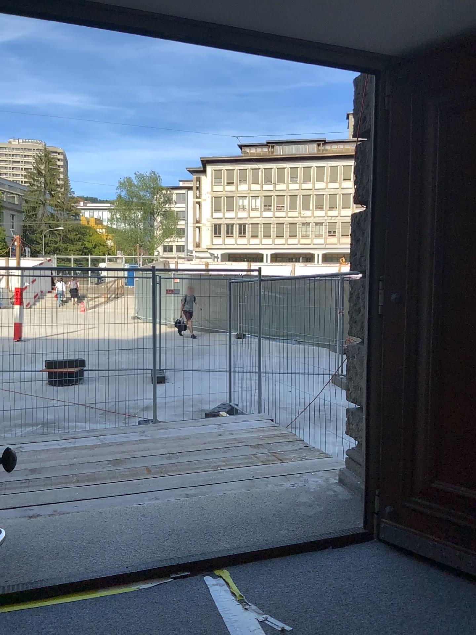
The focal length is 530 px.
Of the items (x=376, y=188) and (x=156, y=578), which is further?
(x=376, y=188)

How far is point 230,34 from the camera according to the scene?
2.81m

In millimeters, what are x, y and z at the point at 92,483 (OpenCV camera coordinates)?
(-1114, 1327, 4055)

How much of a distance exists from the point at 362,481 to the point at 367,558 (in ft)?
1.85

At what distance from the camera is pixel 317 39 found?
2.91 metres

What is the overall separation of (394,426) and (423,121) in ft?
5.76

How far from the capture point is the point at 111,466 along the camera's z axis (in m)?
4.41

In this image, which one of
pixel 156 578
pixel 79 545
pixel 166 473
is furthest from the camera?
pixel 166 473

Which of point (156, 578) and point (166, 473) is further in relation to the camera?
point (166, 473)

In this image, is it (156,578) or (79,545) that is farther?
(79,545)

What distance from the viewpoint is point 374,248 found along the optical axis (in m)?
3.28

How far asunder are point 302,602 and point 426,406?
122 centimetres

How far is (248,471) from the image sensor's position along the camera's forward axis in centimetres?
436

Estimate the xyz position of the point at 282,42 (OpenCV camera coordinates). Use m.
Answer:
(0.25, -1.48, 2.93)

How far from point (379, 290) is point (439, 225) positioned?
20.9 inches

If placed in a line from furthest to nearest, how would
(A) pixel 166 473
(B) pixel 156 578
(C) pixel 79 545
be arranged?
(A) pixel 166 473 > (C) pixel 79 545 > (B) pixel 156 578

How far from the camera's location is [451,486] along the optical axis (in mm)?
2887

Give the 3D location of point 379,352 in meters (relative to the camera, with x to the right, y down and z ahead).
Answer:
(0.88, 0.26, 3.25)

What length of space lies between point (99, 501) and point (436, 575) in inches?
87.6

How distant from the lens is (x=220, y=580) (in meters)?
2.79

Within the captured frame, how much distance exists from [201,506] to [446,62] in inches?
123

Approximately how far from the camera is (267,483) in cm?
408

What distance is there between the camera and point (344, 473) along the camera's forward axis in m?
4.15
